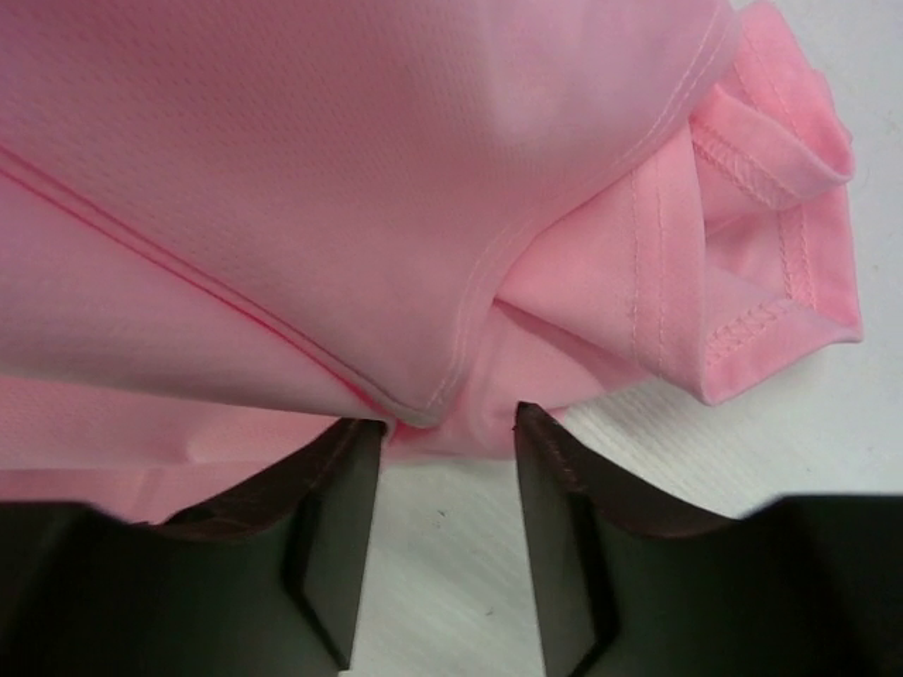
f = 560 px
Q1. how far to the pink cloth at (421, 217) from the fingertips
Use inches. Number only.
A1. 2.2

